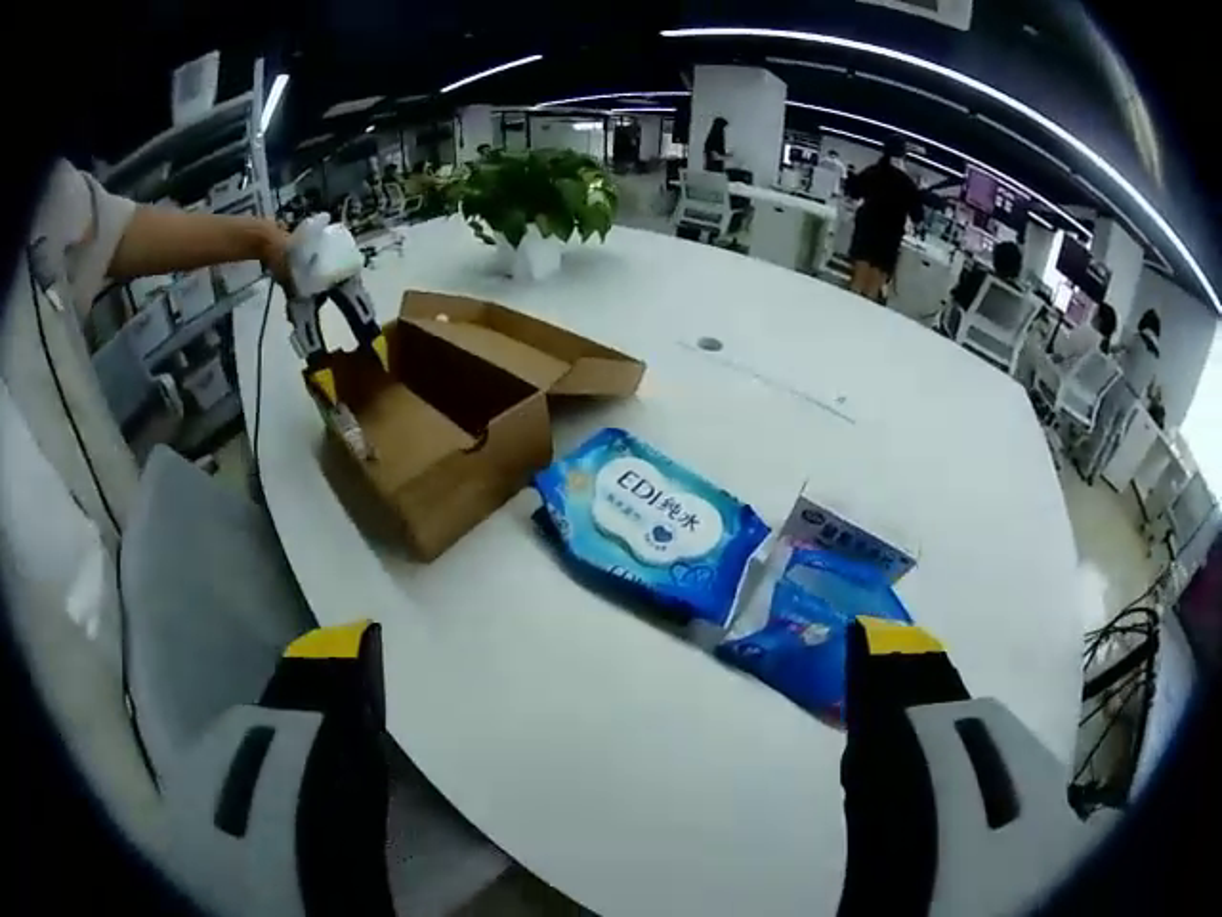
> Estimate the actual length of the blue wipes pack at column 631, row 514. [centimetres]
17.2 centimeters
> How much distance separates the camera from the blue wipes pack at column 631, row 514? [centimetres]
30.6 centimeters
